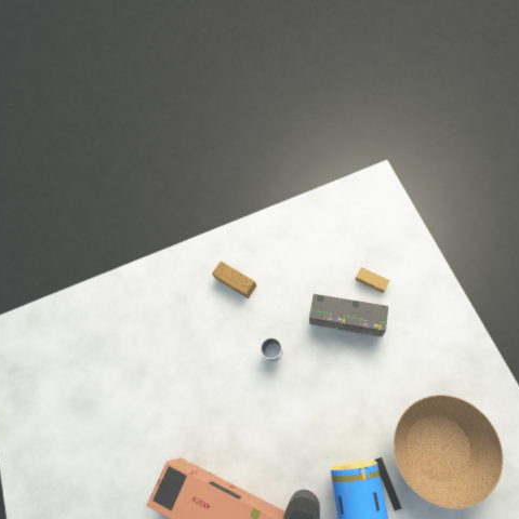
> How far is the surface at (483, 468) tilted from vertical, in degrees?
28
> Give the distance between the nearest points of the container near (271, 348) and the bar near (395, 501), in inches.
7.9
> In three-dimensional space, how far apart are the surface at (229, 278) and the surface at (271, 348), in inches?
5.3
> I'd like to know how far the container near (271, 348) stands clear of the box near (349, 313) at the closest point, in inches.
2.3
